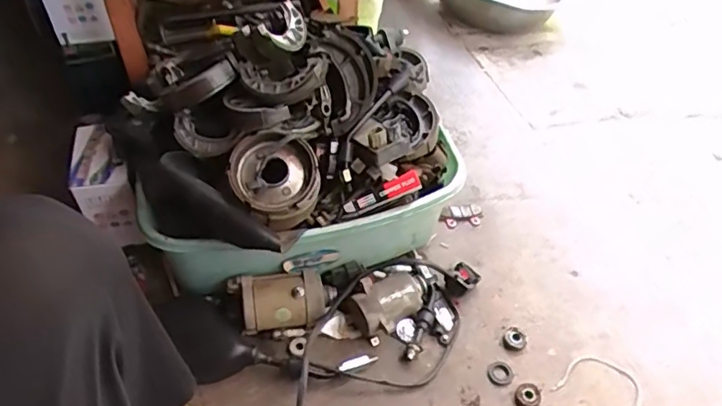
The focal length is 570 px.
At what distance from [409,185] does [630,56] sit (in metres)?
0.842

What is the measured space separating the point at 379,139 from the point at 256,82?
6.37 inches

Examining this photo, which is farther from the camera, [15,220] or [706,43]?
[706,43]

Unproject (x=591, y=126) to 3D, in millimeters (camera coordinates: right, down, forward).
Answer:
(470, -157, 1155)

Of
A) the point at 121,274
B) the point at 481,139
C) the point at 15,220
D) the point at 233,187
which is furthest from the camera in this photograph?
the point at 481,139

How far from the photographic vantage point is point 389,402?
2.376 feet

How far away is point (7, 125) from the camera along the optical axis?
1.061 metres

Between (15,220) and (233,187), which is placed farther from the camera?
(233,187)

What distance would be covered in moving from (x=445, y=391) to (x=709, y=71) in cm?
103.3

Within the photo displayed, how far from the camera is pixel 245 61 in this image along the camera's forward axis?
0.688 m

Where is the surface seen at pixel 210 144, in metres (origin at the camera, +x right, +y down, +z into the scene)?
(-0.182, -0.071, 0.691)

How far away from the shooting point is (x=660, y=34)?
133.4 cm

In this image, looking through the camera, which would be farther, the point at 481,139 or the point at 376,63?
the point at 481,139

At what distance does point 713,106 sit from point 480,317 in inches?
32.14

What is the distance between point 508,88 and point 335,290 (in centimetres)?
66.6

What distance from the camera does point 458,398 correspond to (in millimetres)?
728

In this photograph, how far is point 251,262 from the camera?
0.711m

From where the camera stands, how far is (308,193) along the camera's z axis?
65.2 centimetres

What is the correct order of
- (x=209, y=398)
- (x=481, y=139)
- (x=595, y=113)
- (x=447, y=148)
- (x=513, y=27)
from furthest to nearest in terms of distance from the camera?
(x=513, y=27), (x=595, y=113), (x=481, y=139), (x=447, y=148), (x=209, y=398)

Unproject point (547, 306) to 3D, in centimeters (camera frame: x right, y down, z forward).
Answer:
(27.3, 15.1, 82.6)

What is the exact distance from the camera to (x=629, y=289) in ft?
2.850

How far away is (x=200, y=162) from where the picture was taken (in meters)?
0.694

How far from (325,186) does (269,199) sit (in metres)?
0.096
